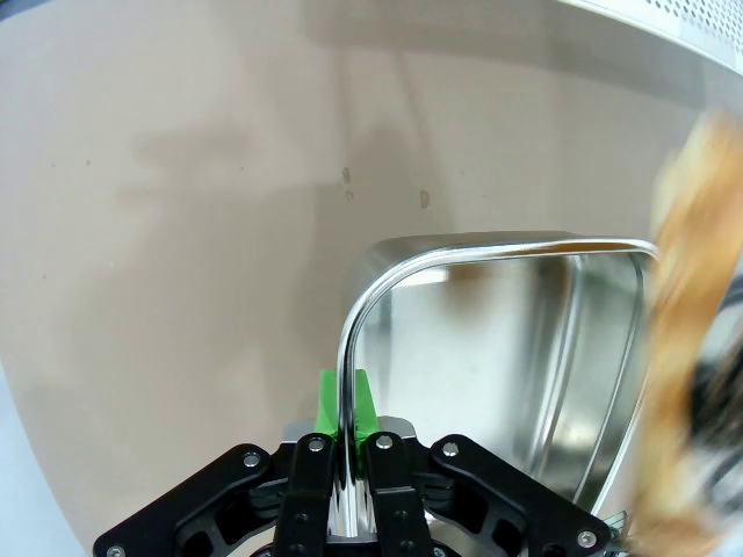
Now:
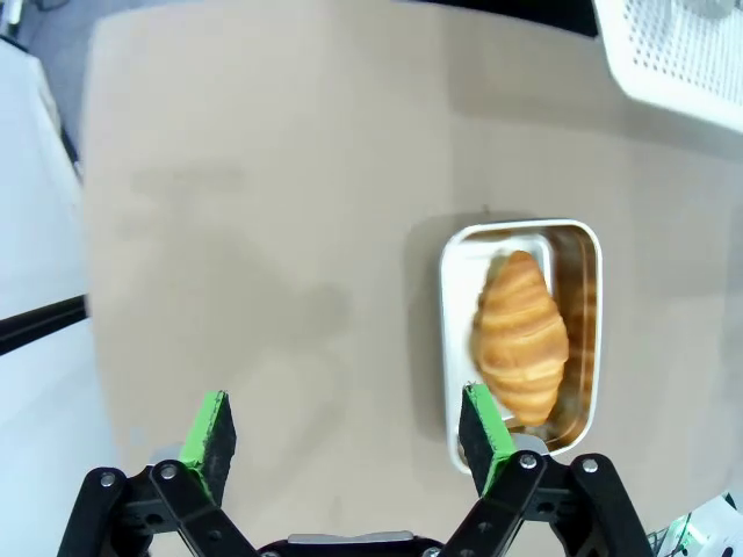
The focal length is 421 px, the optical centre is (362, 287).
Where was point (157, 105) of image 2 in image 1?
[20, 112]
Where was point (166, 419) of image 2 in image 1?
[59, 409]
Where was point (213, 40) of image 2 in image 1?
[64, 39]
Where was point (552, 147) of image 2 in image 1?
[431, 101]
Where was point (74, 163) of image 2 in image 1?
hidden
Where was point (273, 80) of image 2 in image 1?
[115, 70]
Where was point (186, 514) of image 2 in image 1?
on the gripper
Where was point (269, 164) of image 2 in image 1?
[114, 156]
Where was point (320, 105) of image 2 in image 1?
[159, 87]
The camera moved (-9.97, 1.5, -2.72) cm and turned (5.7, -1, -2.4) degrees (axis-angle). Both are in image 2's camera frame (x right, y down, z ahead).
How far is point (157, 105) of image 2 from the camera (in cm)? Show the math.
Same point in image 1: (20, 112)
Lens distortion: too large to triangulate
Depth ≈ 27.1 cm
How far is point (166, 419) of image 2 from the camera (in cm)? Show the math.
Same point in image 1: (59, 409)
Lens distortion: too large to triangulate
Depth ≈ 30.6 cm
